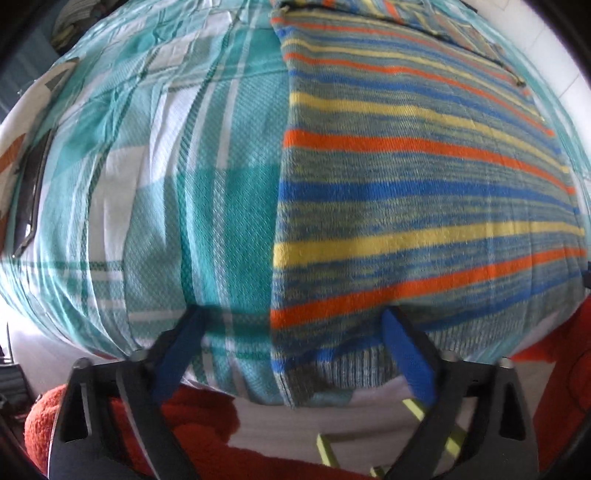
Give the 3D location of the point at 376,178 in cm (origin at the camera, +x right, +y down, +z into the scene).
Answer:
(4.2, -3.3, 10.4)

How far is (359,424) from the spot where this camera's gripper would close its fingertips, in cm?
82.7

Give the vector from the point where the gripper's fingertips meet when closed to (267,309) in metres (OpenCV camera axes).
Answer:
(-0.010, -0.006, -0.033)

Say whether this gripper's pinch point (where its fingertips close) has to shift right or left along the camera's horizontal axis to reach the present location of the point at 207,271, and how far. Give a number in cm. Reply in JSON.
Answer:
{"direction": "left", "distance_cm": 3.9}

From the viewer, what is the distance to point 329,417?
628 millimetres

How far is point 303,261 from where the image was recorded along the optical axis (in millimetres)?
97

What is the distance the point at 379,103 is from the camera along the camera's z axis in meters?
0.112

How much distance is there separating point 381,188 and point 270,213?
5.5cm

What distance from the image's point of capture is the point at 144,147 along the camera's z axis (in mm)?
110

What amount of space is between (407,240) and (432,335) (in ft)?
0.185

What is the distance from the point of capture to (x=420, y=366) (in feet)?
0.205

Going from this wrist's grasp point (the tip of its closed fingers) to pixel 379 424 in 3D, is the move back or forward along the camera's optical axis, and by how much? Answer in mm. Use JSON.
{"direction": "forward", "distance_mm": 478}

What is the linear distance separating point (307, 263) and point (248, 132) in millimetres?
75

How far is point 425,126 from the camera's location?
108 mm

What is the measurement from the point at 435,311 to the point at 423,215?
0.167 feet

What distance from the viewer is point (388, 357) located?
10.1cm

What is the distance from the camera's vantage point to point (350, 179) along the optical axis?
0.104 metres

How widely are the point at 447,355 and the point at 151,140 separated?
186mm

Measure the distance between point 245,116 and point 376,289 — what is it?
0.376ft

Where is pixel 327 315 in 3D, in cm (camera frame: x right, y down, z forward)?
(1.6, 3.2, 10.0)

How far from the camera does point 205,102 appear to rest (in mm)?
116

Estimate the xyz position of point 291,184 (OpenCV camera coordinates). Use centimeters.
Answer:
(0.0, -2.7, 10.0)
